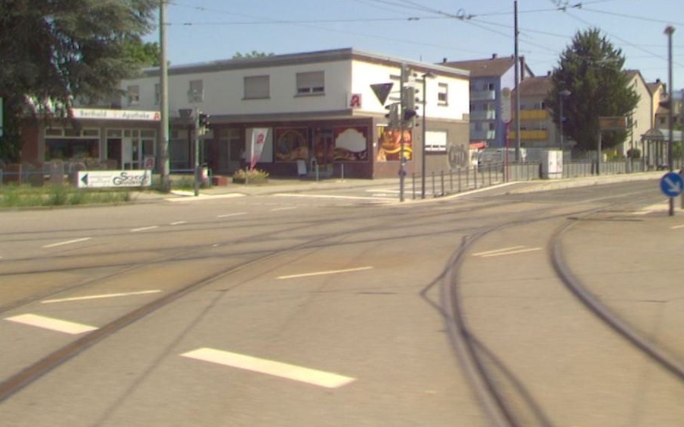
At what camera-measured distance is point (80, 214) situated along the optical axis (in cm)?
2092

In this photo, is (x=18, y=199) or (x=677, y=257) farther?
(x=18, y=199)

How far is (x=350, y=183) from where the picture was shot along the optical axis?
39842mm

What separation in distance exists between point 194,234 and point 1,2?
20594mm

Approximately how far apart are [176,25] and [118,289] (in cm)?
2325

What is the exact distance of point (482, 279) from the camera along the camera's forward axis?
9.10 meters

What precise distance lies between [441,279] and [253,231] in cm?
696

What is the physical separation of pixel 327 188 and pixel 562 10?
17.9 metres

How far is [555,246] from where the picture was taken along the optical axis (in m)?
12.5

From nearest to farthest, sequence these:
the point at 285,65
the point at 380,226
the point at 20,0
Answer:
the point at 380,226, the point at 20,0, the point at 285,65

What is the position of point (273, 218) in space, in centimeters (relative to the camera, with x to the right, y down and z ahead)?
(-163, 10, 1855)

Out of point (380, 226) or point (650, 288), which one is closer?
point (650, 288)

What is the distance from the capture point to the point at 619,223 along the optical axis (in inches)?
644

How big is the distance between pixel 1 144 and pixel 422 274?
2902 cm

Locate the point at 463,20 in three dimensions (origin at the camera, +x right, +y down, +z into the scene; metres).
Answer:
(3.75, -5.68, 22.22)

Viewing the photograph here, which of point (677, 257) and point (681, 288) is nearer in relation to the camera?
point (681, 288)

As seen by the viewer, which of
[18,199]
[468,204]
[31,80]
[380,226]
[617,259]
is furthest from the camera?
[31,80]

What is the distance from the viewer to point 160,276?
9682 mm

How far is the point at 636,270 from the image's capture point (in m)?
9.69

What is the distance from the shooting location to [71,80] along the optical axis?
3608 centimetres

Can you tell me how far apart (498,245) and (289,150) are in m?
36.1

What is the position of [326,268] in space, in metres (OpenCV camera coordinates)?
(-0.18, 0.70, 10.07)

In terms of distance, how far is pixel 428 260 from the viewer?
10.8 m
